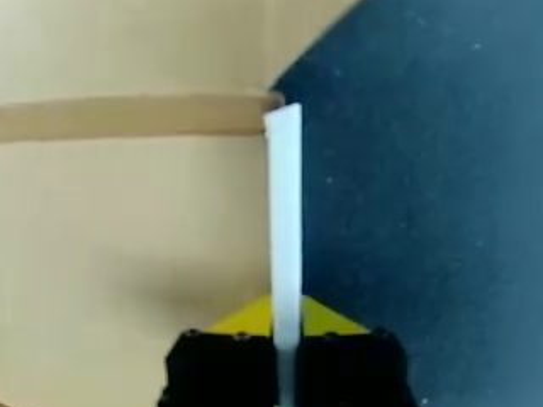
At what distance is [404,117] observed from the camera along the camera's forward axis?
106 millimetres

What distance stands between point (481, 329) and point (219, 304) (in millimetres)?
97

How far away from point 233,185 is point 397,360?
6.9cm

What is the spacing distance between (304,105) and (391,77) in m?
0.030

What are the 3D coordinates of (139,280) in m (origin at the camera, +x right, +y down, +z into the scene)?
(-0.045, 0.028, 0.116)

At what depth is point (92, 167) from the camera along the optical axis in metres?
0.113

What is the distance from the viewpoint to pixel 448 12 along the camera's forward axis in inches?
3.99

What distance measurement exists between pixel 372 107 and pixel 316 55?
0.025 meters

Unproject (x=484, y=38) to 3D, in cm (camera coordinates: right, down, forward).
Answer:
(7.7, -5.8, 10.2)

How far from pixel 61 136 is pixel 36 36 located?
0.137ft

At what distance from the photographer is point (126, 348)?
11.9cm

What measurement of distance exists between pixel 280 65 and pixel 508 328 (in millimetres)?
131

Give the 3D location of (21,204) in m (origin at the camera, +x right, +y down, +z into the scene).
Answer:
(-0.099, 0.004, 0.116)

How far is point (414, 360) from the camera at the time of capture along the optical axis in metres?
0.115

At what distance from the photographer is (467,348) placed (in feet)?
0.374

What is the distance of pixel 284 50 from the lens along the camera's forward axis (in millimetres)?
103

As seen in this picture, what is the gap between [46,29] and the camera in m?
0.103

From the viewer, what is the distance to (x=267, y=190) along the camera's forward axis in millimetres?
110
